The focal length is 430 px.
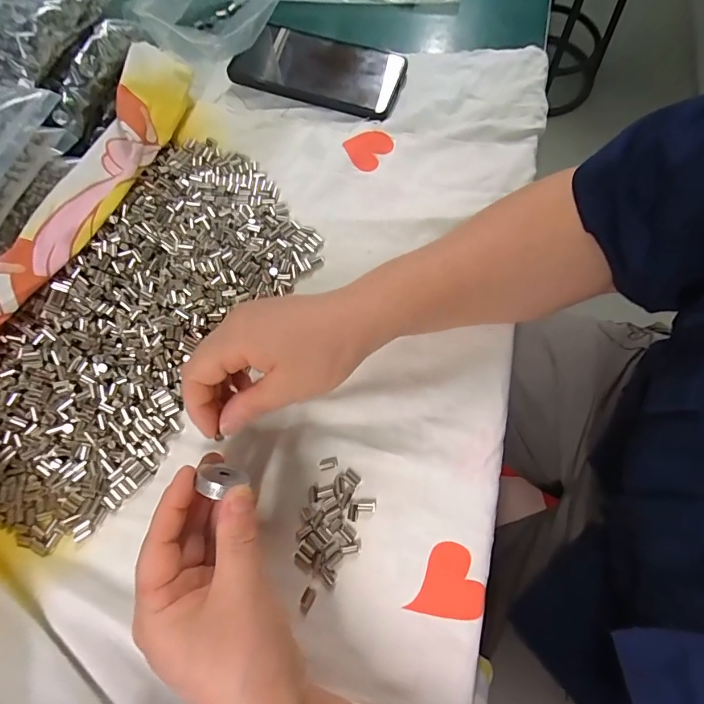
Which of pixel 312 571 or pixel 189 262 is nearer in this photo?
pixel 312 571

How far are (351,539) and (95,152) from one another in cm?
36.7

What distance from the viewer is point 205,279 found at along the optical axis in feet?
1.071

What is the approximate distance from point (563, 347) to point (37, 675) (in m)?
0.492

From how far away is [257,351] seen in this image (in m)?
0.227

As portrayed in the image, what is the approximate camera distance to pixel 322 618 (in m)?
0.256

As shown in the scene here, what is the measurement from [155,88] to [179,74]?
0.098 ft

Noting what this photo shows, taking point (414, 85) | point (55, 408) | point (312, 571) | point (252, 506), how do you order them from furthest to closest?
1. point (414, 85)
2. point (55, 408)
3. point (312, 571)
4. point (252, 506)

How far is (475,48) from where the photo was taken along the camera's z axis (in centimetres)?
42.7

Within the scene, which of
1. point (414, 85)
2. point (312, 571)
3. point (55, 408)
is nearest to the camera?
point (312, 571)

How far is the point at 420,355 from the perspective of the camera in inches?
12.44

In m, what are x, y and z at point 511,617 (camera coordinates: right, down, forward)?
(0.142, 0.237, 0.380)

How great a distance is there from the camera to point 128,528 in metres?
0.282

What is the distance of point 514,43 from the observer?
424 millimetres

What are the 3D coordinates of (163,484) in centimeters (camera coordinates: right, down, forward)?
(-12.9, 9.1, 29.1)

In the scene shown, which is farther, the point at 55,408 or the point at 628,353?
the point at 628,353

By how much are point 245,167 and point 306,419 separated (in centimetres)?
24.1

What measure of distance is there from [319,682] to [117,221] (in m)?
0.351

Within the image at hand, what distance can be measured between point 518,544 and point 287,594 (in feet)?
0.939

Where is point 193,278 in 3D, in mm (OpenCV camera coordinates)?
(-122, -56, 327)

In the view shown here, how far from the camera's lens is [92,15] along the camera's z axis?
37.6 cm

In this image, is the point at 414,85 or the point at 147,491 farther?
the point at 414,85

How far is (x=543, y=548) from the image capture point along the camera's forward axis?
41.2 centimetres
